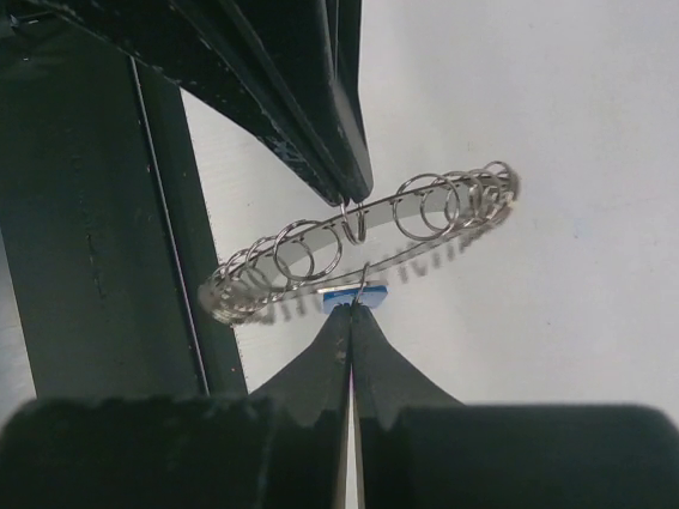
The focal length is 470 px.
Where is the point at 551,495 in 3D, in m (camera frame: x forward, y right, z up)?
(0.029, 0.013, -0.015)

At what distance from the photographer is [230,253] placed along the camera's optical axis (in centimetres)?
39.1

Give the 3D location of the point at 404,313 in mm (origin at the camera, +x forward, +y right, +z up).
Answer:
(389, 54, -49)

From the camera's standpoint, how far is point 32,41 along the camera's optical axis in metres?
0.392

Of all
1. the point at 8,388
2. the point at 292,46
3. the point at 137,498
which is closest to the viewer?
the point at 137,498

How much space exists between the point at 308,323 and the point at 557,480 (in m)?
0.365

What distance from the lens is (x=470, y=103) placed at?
0.396 m

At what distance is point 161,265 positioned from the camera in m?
0.389

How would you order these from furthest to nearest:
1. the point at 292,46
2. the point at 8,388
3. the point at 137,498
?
the point at 8,388, the point at 292,46, the point at 137,498

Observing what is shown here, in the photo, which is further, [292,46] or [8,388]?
[8,388]

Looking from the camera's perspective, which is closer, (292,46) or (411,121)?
(292,46)

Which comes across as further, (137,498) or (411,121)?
(411,121)

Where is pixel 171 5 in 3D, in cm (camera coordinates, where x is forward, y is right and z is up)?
(8.0, -2.8, 4.2)

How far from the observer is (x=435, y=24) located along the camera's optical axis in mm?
399

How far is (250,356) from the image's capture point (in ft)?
1.275

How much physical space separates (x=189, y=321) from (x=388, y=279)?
16.8 cm

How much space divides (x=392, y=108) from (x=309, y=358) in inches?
13.16

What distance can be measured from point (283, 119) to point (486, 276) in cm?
31.9

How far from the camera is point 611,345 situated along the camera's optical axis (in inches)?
15.30

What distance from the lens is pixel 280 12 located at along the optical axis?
3.28 inches

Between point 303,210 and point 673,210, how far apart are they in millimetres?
320

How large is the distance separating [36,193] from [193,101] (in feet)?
0.489

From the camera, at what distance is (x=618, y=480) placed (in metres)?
0.029
